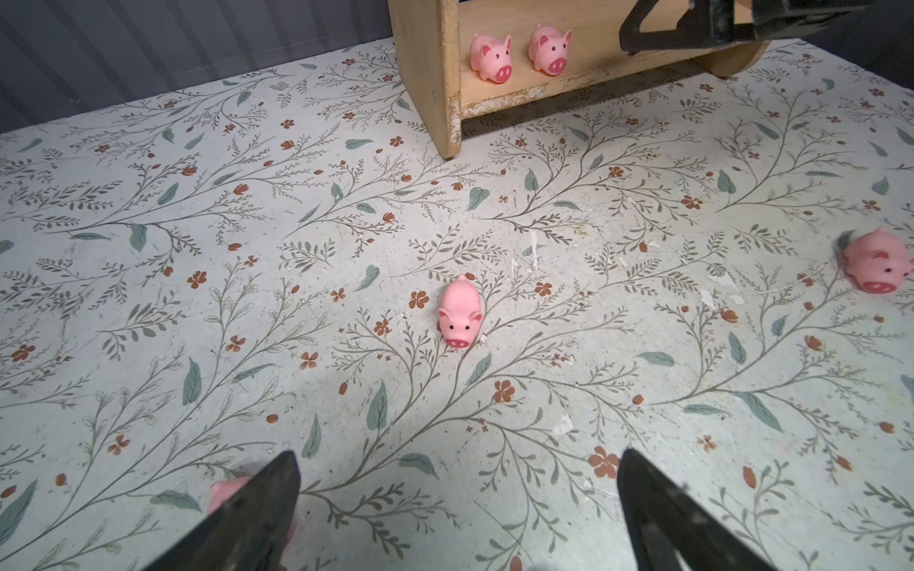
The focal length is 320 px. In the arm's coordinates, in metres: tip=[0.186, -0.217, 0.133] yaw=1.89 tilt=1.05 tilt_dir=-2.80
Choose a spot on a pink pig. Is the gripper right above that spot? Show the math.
Pink pig: at (461, 310)
Going straight down, the gripper lands at: (461, 493)
Gap right in the picture ≈ 0.002 m
Gap up in the picture ≈ 0.105 m
Picture right, in the arm's axes = (cos(yaw), sin(yaw)) = (cos(1.89), sin(1.89)) = (-0.314, 0.949)
Picture up, in the arm's axes = (-sin(yaw), cos(yaw)) = (-0.949, -0.314)
Move = gap right · picture right + gap up · picture up = 0.002 · (-0.314, 0.949) + 0.105 · (-0.949, -0.314) = (-0.100, -0.031) m
New position = tip + move = (0.186, -0.217) + (-0.100, -0.031) = (0.086, -0.248) m
Length of the move = √((-0.100)² + (-0.031)²) = 0.105 m
Lined up (within 0.02 m)? 0.105 ≥ 0.02, so no
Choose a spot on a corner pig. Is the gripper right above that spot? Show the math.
Corner pig: at (490, 52)
Going straight down, the gripper lands at: (461, 493)
Gap right in the picture ≈ 0.031 m
Gap up in the picture ≈ 0.313 m
Picture right, in the arm's axes = (cos(yaw), sin(yaw)) = (cos(1.89), sin(1.89)) = (-0.314, 0.949)
Picture up, in the arm's axes = (-sin(yaw), cos(yaw)) = (-0.949, -0.314)
Move = gap right · picture right + gap up · picture up = 0.031 · (-0.314, 0.949) + 0.313 · (-0.949, -0.314) = (-0.307, -0.069) m
New position = tip + move = (0.186, -0.217) + (-0.307, -0.069) = (-0.121, -0.286) m
Length of the move = √((-0.307)² + (-0.069)²) = 0.315 m
Lined up (within 0.02 m)? 0.315 ≥ 0.02, so no
